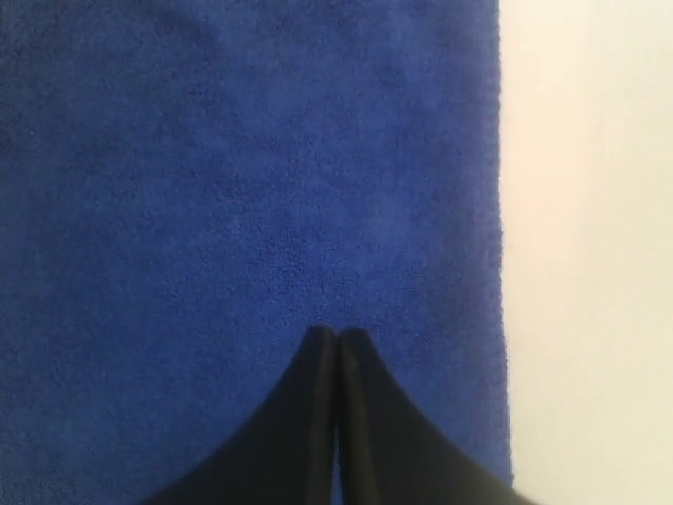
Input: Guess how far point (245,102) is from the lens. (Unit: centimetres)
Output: 17 centimetres.
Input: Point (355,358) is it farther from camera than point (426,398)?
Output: no
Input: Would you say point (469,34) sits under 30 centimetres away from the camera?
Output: yes
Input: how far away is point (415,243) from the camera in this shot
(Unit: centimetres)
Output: About 17 centimetres from the camera.
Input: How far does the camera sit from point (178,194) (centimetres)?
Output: Roughly 17 centimetres.
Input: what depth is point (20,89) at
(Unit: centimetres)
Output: Its depth is about 17 centimetres.
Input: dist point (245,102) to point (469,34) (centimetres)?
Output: Best guess: 8 centimetres.
